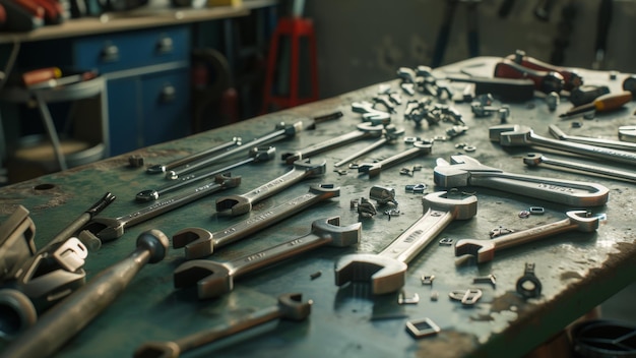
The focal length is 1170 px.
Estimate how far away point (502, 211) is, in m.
1.484
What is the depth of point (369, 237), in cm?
140.8
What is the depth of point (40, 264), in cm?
128.9
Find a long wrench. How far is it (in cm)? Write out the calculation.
Position in the image: (249, 263)
Edges: (176, 286), (361, 225)
Span in pixels = sqrt((361 - 176)^2 + (286 - 225)^2) = 195 px
Actual span: about 21.8 cm
Distance from the camera = focal length * actual span / span in pixels = 1170 * 21.8 / 195 = 130.8 cm
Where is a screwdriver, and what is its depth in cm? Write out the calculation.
Position in the image: (600, 104)
Edges: (559, 116), (631, 95)
Span in pixels = sqrt((631 - 559)^2 + (116 - 95)^2) = 75 px
Actual span: about 12.2 cm
Distance from the camera = focal length * actual span / span in pixels = 1170 * 12.2 / 75 = 190.3 cm
